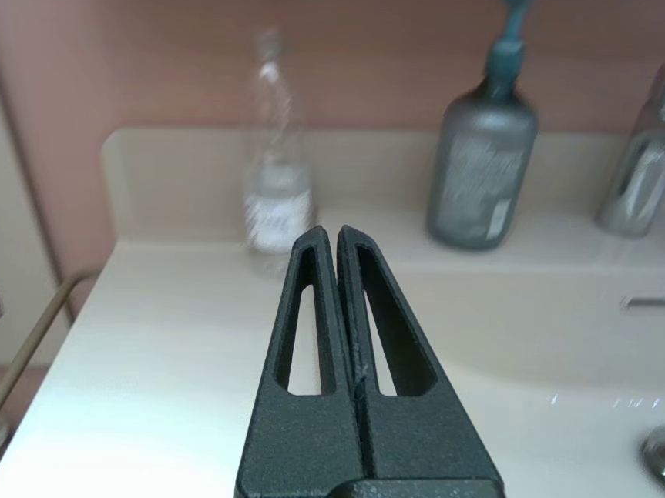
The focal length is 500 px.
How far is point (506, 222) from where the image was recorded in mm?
461

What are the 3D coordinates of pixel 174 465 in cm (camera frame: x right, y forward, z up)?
(-11.1, 33.3, -15.2)

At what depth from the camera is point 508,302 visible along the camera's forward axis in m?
0.47

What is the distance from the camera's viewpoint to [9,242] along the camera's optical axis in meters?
0.55

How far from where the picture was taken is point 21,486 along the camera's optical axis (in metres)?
0.31

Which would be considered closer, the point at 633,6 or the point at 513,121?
the point at 513,121

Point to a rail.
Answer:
[2, 390]

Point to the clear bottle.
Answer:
[276, 175]

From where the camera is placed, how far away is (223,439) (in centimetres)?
35.4

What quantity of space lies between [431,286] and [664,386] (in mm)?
248

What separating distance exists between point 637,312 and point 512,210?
0.499ft

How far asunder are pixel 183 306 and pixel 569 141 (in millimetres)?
421

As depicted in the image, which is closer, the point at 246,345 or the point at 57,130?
the point at 246,345

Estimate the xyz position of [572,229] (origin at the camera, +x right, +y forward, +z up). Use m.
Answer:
(0.237, 0.517, 0.019)

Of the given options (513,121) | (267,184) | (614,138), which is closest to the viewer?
(513,121)

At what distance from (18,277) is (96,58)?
29.9 centimetres

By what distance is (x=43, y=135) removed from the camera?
0.49 metres

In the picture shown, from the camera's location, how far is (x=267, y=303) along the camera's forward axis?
1.593ft

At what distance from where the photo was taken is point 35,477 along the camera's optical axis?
315mm
